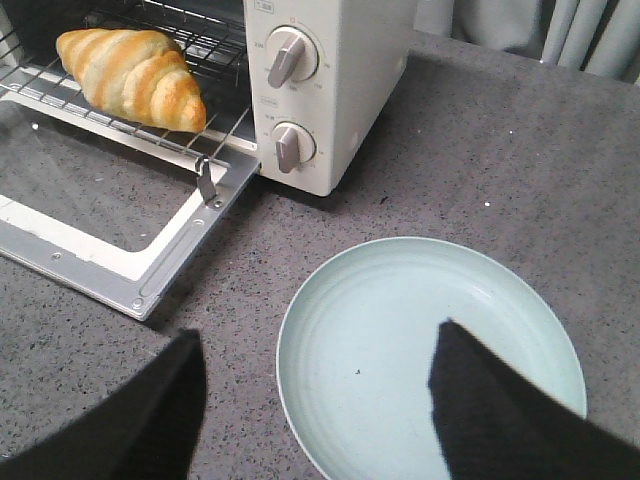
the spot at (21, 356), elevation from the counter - 0.0 cm
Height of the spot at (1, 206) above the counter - 3.2 cm
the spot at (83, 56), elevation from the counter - 11.2 cm
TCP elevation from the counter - 21.3 cm
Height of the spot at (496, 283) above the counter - 1.8 cm
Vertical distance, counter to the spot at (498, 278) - 2.1 cm
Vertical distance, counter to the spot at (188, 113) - 9.5 cm
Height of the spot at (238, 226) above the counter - 0.0 cm
